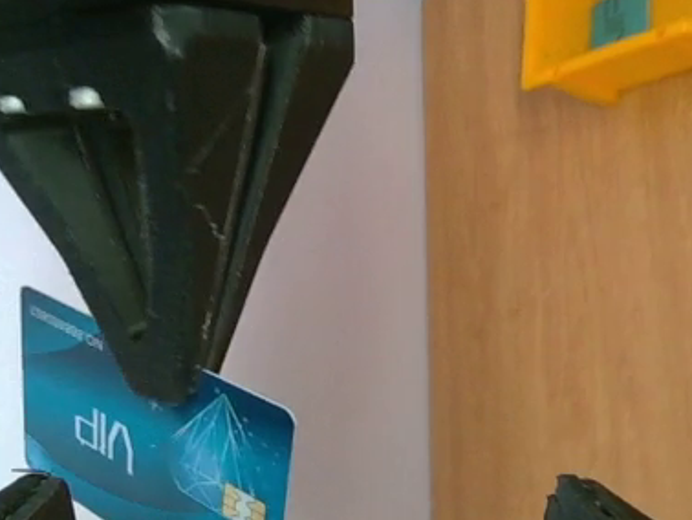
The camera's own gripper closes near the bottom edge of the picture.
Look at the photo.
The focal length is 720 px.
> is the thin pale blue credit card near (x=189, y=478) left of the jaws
yes
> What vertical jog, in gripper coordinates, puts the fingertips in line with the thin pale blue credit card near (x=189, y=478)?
3.7 centimeters down.
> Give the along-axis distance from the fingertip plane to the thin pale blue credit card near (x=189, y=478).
Roughly 4.7 centimeters.
